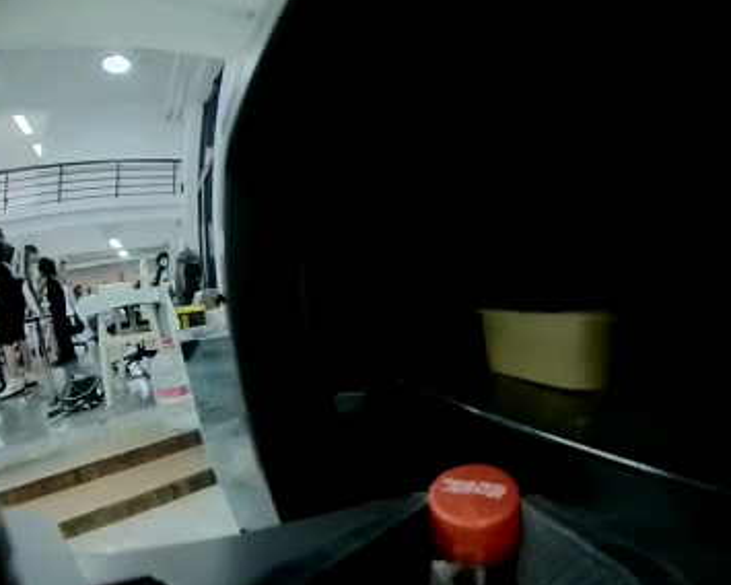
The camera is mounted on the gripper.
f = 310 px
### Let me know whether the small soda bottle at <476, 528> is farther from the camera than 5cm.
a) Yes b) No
a) Yes

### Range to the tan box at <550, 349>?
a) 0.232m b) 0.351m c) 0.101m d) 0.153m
d) 0.153m

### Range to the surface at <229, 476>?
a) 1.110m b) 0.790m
a) 1.110m

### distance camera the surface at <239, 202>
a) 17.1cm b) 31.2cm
a) 17.1cm

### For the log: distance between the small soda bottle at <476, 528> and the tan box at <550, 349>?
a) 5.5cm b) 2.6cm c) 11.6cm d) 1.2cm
c) 11.6cm

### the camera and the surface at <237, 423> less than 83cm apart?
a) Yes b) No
b) No

